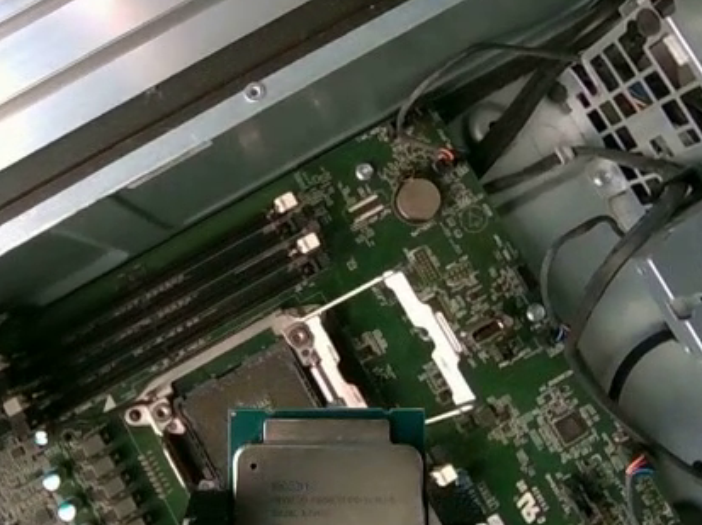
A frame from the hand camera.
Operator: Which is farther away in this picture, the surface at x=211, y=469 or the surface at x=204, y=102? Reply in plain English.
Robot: Comparing the surface at x=211, y=469 with the surface at x=204, y=102, the object at greater depth is the surface at x=211, y=469.
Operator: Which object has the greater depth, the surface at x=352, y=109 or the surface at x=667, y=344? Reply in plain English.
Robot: Of the pair the surface at x=352, y=109 and the surface at x=667, y=344, the one farther out is the surface at x=667, y=344.
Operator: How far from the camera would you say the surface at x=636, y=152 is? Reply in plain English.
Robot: The camera's distance to the surface at x=636, y=152 comes out to 12.1 inches.
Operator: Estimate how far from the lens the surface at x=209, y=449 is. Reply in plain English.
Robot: The camera's distance to the surface at x=209, y=449 comes out to 11.8 inches.
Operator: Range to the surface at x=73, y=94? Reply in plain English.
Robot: Seen from the camera, the surface at x=73, y=94 lies at a depth of 12.3 inches.
